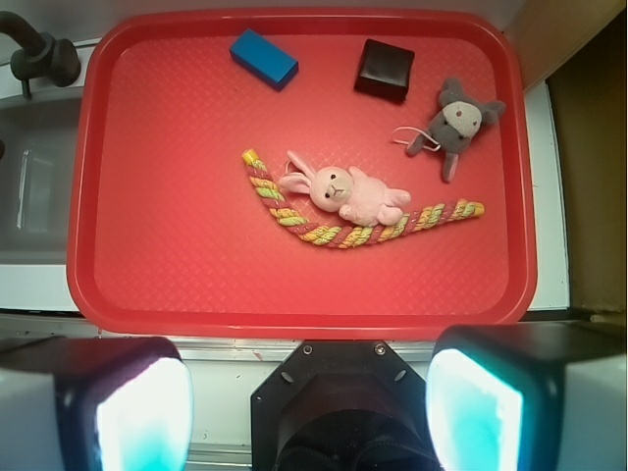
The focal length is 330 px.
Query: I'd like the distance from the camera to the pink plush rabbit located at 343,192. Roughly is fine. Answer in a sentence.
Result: In this image, the depth of the pink plush rabbit located at 343,192 is roughly 26 cm.
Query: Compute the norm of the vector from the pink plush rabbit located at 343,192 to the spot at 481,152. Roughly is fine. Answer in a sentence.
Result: A string stretched from the pink plush rabbit located at 343,192 to the spot at 481,152 would measure 14 cm.
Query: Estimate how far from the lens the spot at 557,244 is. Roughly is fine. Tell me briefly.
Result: The scene depth at the spot at 557,244 is 29 cm.
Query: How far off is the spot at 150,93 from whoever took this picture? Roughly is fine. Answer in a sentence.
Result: From the viewpoint of this photo, the spot at 150,93 is 30 cm away.
